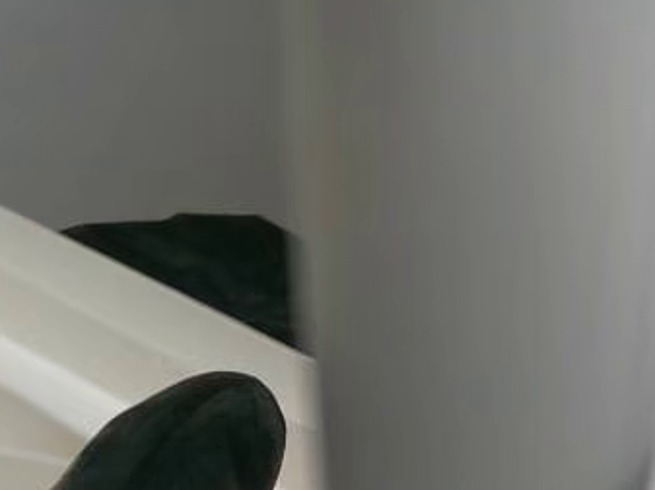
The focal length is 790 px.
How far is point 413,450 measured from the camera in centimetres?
8.6

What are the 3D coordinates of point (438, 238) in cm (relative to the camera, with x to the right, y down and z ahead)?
(1.1, -0.1, 7.7)

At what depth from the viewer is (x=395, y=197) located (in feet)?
0.254

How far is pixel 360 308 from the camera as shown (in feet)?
0.269

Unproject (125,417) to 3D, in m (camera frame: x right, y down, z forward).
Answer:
(-0.021, 0.018, 0.084)

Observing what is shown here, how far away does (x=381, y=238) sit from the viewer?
0.259 feet

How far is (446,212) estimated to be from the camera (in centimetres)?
7.6

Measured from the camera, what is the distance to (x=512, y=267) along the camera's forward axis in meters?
0.081

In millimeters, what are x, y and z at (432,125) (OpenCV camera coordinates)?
(10, -11, 75)

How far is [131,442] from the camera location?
7.6 cm

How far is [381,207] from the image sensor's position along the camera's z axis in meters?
0.078

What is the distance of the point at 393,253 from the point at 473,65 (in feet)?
0.064

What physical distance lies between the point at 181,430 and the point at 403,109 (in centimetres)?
3.8

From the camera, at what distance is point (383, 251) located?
0.259ft
